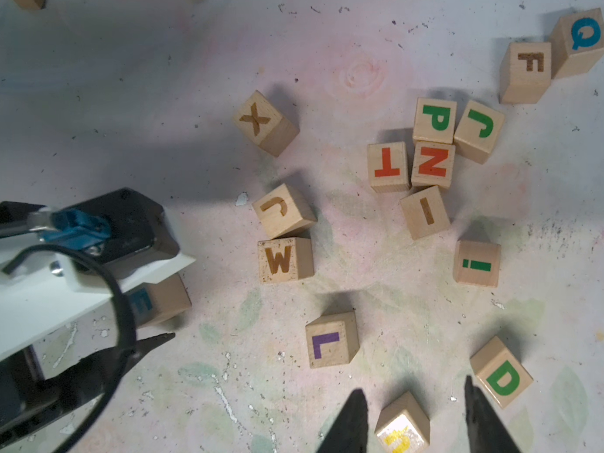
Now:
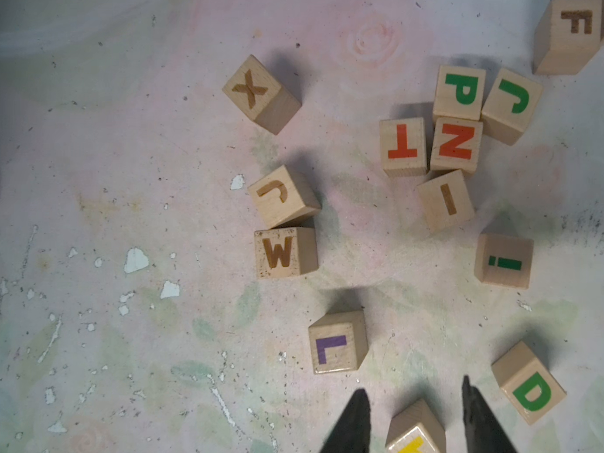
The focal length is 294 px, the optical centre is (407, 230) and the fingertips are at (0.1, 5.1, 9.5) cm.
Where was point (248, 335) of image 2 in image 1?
[250, 337]
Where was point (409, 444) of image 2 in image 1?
[395, 430]
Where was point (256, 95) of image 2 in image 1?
[260, 124]
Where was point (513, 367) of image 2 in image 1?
[486, 358]
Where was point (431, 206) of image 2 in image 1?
[413, 217]
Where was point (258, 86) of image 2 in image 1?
[262, 116]
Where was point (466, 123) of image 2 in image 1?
[441, 146]
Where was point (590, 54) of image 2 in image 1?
[544, 88]
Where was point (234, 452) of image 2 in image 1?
[236, 447]
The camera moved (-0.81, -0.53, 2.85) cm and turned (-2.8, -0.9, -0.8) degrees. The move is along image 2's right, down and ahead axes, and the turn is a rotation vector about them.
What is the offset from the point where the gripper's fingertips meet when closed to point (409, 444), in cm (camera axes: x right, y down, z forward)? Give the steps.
In image 1: (395, 430)
Lens distortion: small
Without the rotation = (395, 430) rotated by (2.8, 0.9, 0.8) degrees = (397, 409)
Disparity in y = 409 - 444 = -35 px
Pixels from centre = 409 - 230 = 179 px
Depth = (focal length * move down - pixels from centre * move ahead) / disparity = (294 * (-0.53) - 179 * 2.85) / (-35) = (-155.82 - 510.15) / (-35) = -665.97 / (-35) = 19.0 cm
Right of the camera: about 0.1 cm
Down from the camera: about 12.9 cm
Offset = (right, down, depth) - fingertips = (0.1, 12.9, 19.0) - (0.1, 5.1, 9.5) = (0.0, 7.8, 9.5) cm
Between the fingers? no
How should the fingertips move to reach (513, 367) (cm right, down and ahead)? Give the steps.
In image 1: (486, 358)
Lens distortion: small
Without the rotation = (486, 358) rotated by (2.8, 0.9, 0.8) degrees = (488, 343)
Disparity in x = 488 - 513 = -25 px
Pixels from centre = 488 - 407 = 81 px
Depth = (focal length * move right - pixels from centre * move ahead) / disparity = (294 * (-0.81) - 81 * 2.85) / (-25) = (-238.14 - 230.85) / (-25) = -468.99 / (-25) = 18.8 cm
Right of the camera: about 6.7 cm
Down from the camera: about 8.2 cm
Offset = (right, down, depth) - fingertips = (6.7, 8.2, 18.8) - (0.1, 5.1, 9.5) = (6.6, 3.1, 9.3) cm
Between the fingers? no
